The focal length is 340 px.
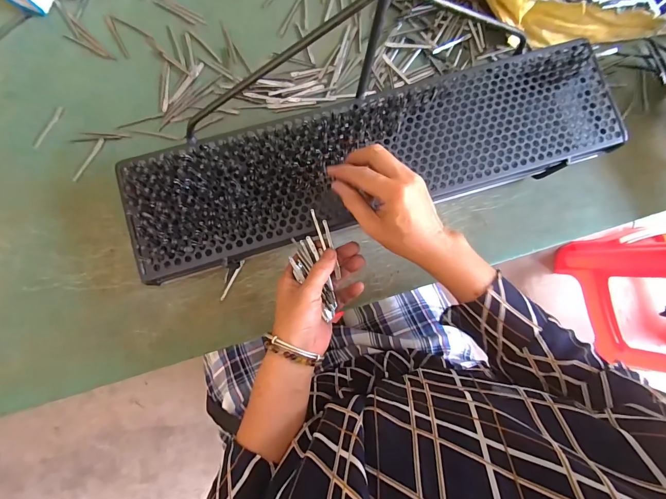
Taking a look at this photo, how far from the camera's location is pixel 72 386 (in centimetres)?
43.3

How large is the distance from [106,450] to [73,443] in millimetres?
156

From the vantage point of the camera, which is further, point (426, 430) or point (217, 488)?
point (217, 488)

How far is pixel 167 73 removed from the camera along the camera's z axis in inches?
18.48

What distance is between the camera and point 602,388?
0.952ft

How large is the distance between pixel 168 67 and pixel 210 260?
29.4cm

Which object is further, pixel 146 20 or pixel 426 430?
pixel 146 20

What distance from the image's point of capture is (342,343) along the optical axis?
50.7cm

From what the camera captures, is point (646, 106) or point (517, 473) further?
point (646, 106)

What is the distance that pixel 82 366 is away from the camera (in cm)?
43.8

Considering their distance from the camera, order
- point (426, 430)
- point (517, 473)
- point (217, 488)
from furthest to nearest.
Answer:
point (217, 488) → point (426, 430) → point (517, 473)

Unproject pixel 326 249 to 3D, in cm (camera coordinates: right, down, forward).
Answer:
(-0.8, 0.0, 37.6)

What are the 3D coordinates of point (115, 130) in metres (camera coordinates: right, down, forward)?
(-0.295, -0.161, 0.458)

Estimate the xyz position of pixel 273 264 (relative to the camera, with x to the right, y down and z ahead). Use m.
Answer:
(-0.080, 0.020, 0.450)

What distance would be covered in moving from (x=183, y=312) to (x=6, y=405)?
232 mm

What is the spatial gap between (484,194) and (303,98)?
28.8 centimetres

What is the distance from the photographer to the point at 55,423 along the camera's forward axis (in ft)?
3.292

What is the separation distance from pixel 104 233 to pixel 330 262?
1.042 feet

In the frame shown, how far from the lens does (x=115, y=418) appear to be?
97.4 centimetres

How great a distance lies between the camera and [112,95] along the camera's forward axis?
1.504 feet

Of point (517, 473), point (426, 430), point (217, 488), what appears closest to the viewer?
point (517, 473)

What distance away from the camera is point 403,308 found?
0.498 m

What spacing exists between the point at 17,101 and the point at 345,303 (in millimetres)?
512
